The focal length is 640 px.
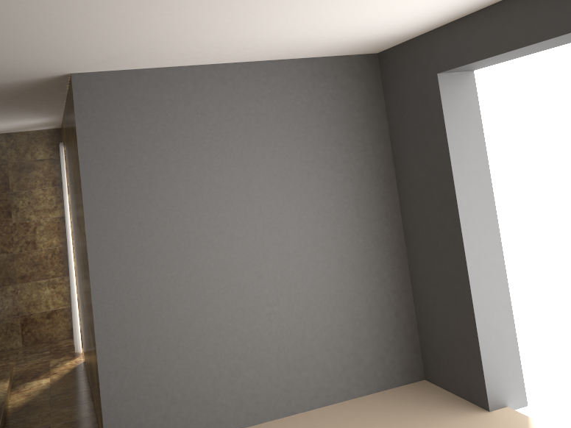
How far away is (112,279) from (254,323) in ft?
3.38

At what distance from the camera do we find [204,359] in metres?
4.51

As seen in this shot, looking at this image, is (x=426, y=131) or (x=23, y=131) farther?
(x=23, y=131)

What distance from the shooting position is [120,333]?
4.31 meters

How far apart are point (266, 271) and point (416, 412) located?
133 centimetres

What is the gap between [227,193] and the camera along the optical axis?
453 centimetres

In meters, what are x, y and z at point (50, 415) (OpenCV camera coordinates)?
(-1.85, 1.55, 5.33)

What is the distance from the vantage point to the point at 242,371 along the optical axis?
4.60 m

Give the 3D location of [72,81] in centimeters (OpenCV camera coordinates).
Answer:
(-142, -87, 412)

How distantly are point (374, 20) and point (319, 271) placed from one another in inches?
76.1

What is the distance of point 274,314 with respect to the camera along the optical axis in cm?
468

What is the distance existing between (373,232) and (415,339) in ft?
2.82

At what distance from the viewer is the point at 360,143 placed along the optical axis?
4877 millimetres

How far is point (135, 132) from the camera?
428 centimetres

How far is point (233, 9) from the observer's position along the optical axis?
2.97 metres

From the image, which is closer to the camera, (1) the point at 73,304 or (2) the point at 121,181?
(2) the point at 121,181

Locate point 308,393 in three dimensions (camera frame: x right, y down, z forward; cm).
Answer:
(16, 123, 478)

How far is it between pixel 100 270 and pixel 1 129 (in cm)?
370

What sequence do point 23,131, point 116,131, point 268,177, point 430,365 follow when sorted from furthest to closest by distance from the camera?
1. point 23,131
2. point 430,365
3. point 268,177
4. point 116,131

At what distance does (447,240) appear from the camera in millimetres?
4488

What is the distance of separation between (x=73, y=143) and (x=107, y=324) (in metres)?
1.40

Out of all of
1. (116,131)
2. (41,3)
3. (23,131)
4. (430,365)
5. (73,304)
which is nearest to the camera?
(41,3)
